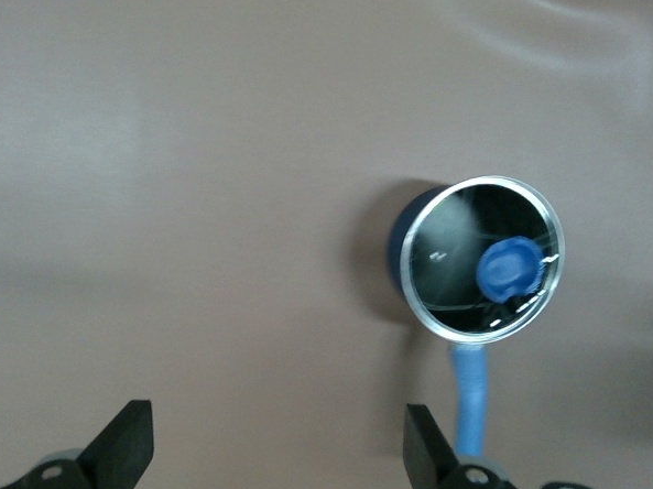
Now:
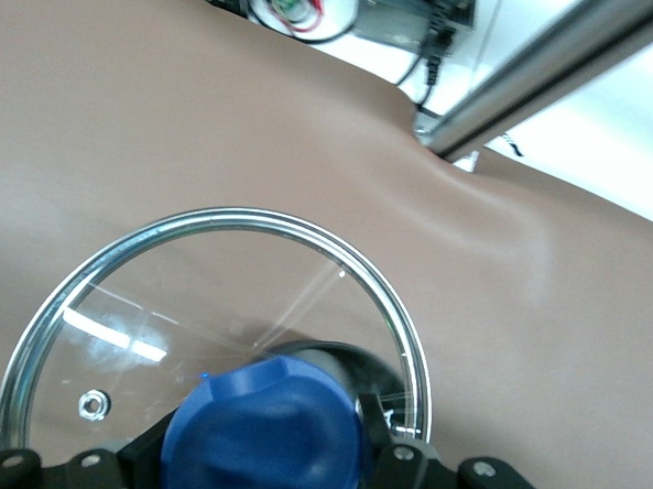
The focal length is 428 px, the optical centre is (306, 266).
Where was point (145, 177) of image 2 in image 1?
[281, 73]
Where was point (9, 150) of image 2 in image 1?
[167, 75]
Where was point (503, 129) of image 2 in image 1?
out of view
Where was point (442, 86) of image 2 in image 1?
out of view
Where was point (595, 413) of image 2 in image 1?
out of view
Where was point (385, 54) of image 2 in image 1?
out of view
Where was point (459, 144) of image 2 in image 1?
out of view
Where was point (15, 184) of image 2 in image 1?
[181, 104]
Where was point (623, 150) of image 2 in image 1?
out of view
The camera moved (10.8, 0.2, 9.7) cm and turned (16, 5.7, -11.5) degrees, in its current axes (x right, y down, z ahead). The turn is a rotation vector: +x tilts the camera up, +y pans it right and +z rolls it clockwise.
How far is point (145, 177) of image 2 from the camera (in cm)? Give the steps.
Match in image 1: (281, 73)
Lens distortion: small
With the camera's turn undone = (281, 73) rotated by (-16, -5.7, 11.5) degrees = (267, 197)
Disparity in x = 267 − 145 = 122 px
Pixels from centre = 267 − 306 = -39 px
Depth = (focal length × move right − pixels from centre × move ahead) ÷ disparity = (428 × 10.8 − (-39) × 9.7) ÷ 122 = (4622.4 − (-378.3)) ÷ 122 = 5000.7 ÷ 122 = 41.0 cm
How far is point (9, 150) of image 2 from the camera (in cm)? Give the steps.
Match in image 1: (167, 75)
Lens distortion: small
With the camera's turn undone = (167, 75) rotated by (-16, -5.7, 11.5) degrees = (161, 175)
Disparity in x = 161 − 9 = 152 px
Pixels from centre = 161 − 306 = -145 px
Depth = (focal length × move right − pixels from centre × move ahead) ÷ disparity = (428 × 10.8 − (-145) × 9.7) ÷ 152 = (4622.4 − (-1406.5)) ÷ 152 = 6028.9 ÷ 152 = 39.7 cm
